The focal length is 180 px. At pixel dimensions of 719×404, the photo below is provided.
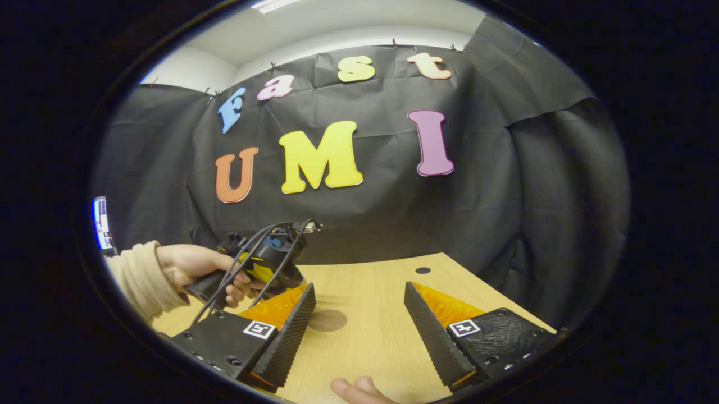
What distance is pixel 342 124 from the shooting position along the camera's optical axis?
69.9 cm

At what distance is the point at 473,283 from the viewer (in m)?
0.406

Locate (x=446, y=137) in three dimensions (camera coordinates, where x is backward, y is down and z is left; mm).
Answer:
(-612, -314, -339)

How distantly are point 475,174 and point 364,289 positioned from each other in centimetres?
63.6

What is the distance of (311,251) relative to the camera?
71.1 centimetres

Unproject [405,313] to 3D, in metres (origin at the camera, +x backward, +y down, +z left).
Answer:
(-0.349, 0.292, -0.105)

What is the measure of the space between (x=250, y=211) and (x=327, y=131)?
54.4 cm

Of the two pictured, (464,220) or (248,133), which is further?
(248,133)

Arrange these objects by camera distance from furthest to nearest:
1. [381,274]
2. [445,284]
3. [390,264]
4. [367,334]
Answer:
[390,264]
[381,274]
[445,284]
[367,334]

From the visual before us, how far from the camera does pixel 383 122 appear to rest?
66.8cm

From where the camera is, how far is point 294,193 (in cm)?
72.5

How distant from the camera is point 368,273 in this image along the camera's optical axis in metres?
0.603

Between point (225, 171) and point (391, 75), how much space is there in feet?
3.452

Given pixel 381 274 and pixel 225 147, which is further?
pixel 225 147

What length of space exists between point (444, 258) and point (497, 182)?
431mm

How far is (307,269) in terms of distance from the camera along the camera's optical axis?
68.2cm

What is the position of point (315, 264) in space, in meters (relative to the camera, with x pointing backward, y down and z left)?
(-0.721, 0.284, 0.195)

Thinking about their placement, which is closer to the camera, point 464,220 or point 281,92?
point 464,220

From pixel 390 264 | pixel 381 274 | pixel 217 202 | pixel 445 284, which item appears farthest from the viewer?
pixel 217 202

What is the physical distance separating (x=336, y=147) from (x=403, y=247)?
21.06 inches

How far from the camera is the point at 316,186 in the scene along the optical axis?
711 millimetres

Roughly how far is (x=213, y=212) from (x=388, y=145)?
38.75 inches

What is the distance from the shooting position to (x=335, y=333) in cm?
29.6
